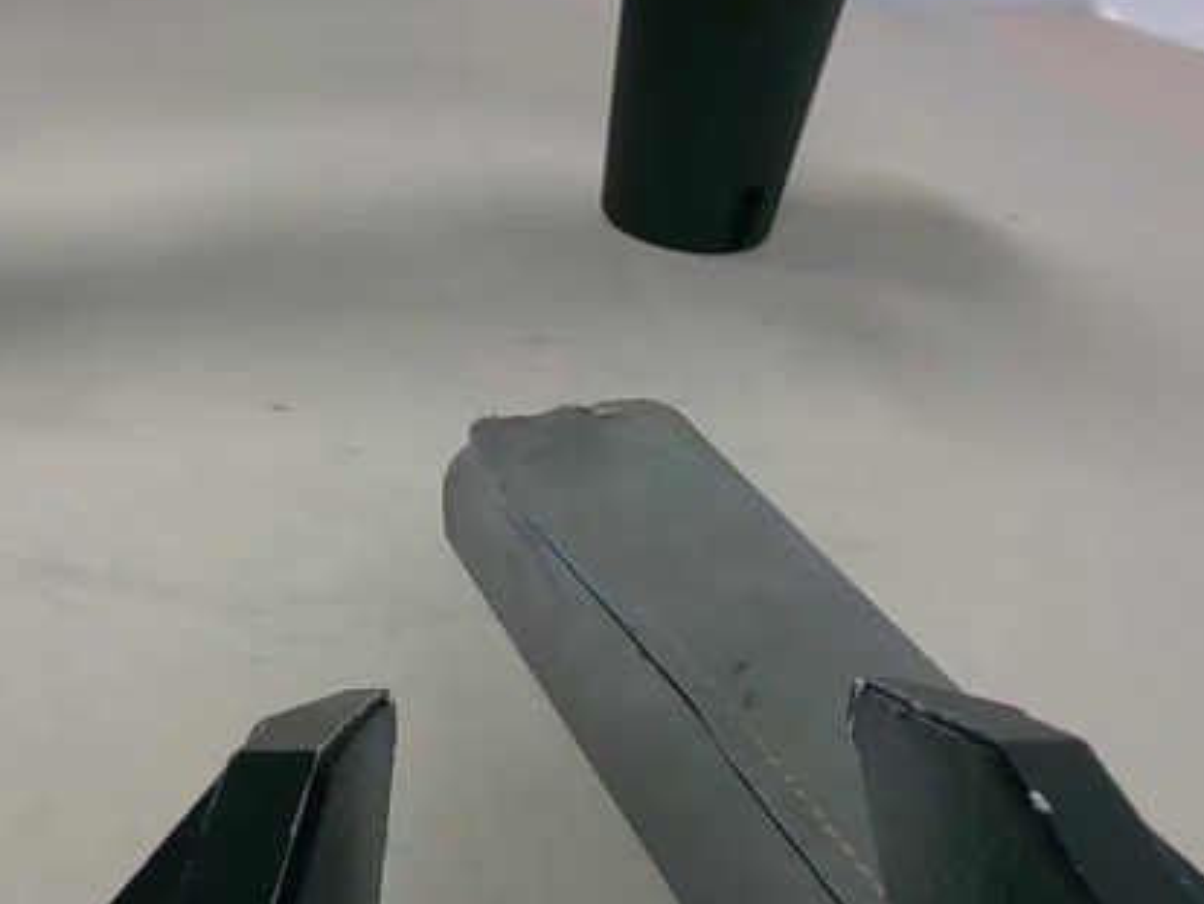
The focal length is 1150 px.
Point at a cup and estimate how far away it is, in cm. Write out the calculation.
Position in the image: (728, 65)
Endpoints: (615, 65), (818, 83)
Size in the image = √((818 − 615)² + (83 − 65)²) = 204 px
Actual size ≈ 6.2 cm
Depth = focal length × actual size ÷ size in the image = 1150 × 6.2 ÷ 204 = 35.0 cm
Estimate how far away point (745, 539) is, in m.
0.201
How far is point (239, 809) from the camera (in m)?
0.075
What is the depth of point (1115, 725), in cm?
21.5
